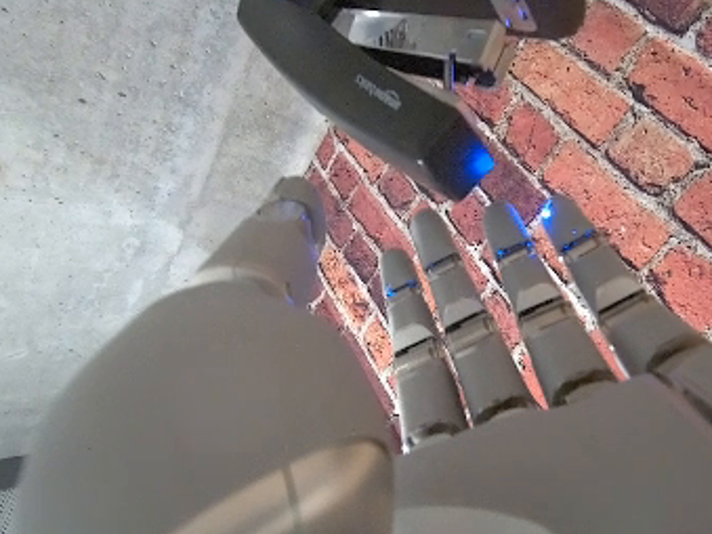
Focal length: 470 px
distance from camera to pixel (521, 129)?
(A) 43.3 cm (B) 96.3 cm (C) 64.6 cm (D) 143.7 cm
C
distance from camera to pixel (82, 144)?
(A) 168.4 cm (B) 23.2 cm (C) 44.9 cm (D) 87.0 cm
D
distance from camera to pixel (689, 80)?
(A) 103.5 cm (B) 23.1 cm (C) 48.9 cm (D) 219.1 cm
C
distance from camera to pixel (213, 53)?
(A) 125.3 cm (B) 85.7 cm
B
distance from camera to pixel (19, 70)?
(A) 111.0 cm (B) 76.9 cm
B
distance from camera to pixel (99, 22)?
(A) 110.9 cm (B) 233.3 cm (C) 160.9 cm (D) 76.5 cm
D
